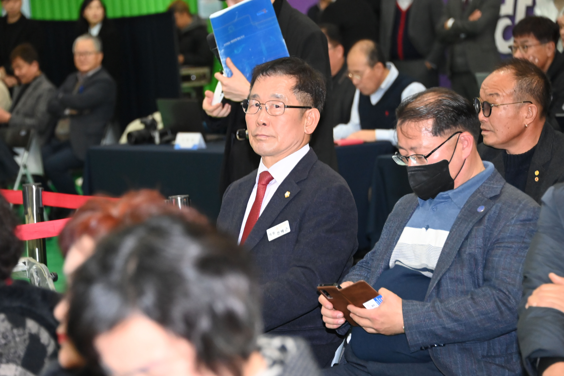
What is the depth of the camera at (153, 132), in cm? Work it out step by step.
Endpoints: (127, 136), (174, 136)
True span ≈ 25.2 cm
Span in pixels = 174 − 127 = 47 px
Focal length ≈ 2110 px
Distance from the camera = focal length × true span / span in pixels = 2110 × 25.2 / 47 = 1131.3 cm
